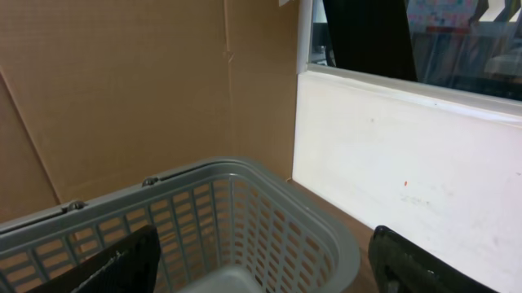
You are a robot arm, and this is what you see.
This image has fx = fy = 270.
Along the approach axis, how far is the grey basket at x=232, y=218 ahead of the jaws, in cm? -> 31.5
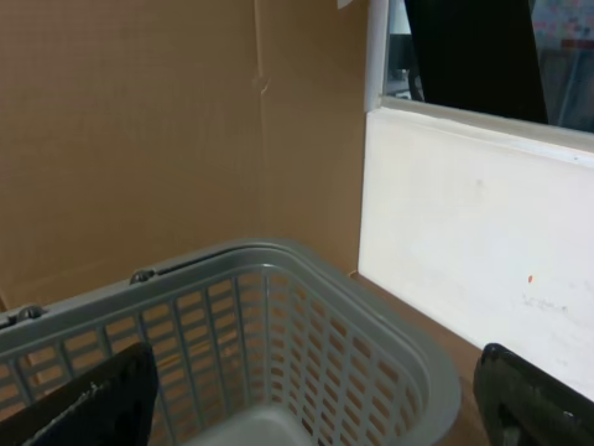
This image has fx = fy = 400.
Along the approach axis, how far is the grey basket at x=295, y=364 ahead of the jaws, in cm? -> 30.1
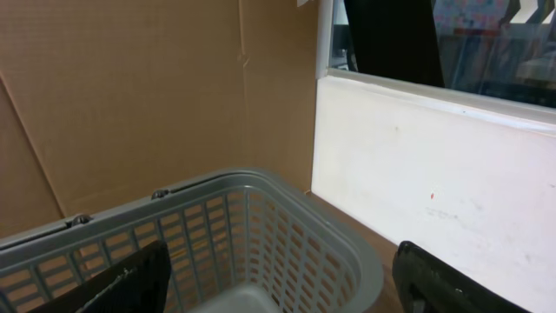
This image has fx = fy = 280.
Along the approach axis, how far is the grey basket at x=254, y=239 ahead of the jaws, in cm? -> 31.2
